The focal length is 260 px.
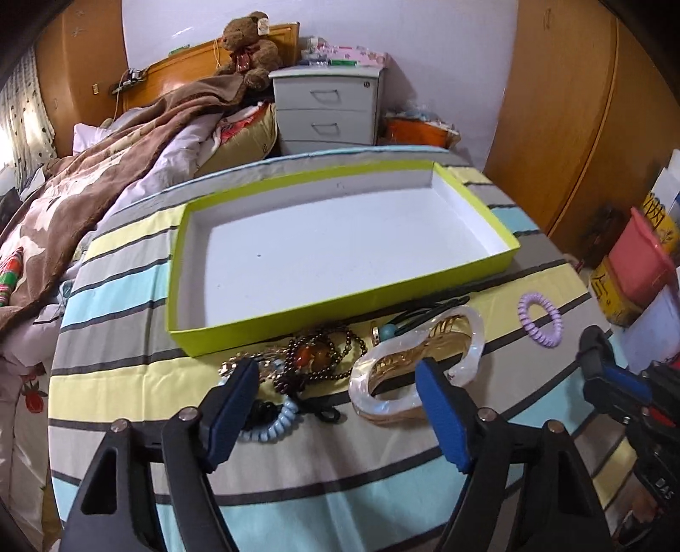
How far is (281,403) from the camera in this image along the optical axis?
0.142 meters

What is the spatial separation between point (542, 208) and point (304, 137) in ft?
2.943

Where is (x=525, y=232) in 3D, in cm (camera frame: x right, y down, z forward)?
(22.4, -7.0, 24.4)

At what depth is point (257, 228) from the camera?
0.231m

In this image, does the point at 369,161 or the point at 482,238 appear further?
the point at 369,161

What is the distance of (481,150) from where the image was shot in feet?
3.656

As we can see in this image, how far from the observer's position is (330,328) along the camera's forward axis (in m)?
0.163

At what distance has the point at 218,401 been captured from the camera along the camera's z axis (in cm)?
7.7

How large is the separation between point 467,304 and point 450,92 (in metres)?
1.324

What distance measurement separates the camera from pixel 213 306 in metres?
0.180

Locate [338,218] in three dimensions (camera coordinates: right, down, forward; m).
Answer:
(0.003, -0.069, 0.239)

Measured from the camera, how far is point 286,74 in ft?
2.212

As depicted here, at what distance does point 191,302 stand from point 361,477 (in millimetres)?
167

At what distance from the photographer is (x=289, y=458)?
4.87 inches

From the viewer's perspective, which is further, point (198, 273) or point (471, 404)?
point (198, 273)

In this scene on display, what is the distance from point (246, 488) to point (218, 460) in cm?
7.9

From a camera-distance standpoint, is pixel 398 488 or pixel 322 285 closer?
pixel 398 488

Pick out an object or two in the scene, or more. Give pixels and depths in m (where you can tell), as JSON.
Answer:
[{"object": "grey nightstand", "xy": [327, 111], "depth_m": 0.787}, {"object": "brown blanket", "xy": [106, 178]}, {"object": "dark bead bracelet", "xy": [319, 361]}, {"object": "purple coil hair tie", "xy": [540, 314]}, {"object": "empty lime-green tray", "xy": [298, 316], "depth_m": 0.152}, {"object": "pale blue coil hair tie", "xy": [272, 429]}]
